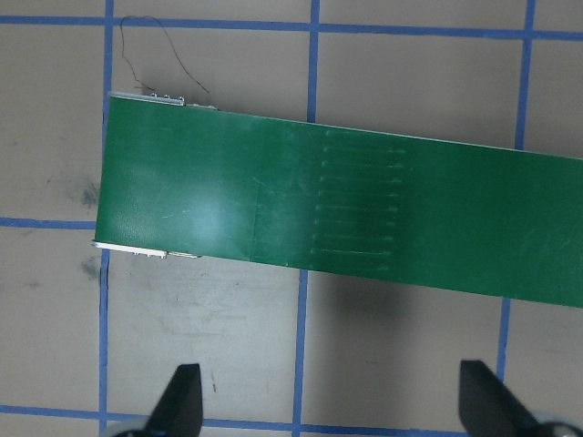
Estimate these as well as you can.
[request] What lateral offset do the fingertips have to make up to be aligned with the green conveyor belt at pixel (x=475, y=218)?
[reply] 17.2 cm right
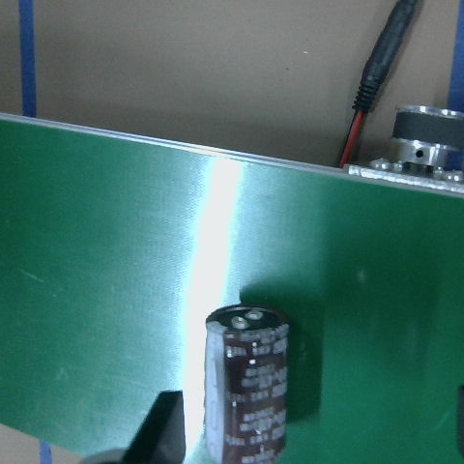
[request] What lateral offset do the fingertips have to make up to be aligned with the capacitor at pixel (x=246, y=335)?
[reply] 2.4 cm left
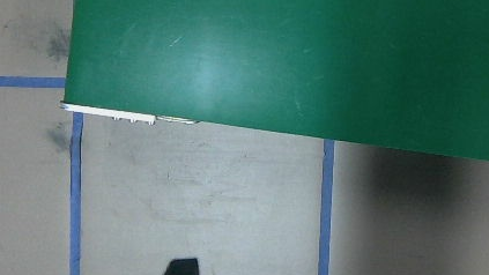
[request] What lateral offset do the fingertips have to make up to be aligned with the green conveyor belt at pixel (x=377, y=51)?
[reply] 3.5 cm right
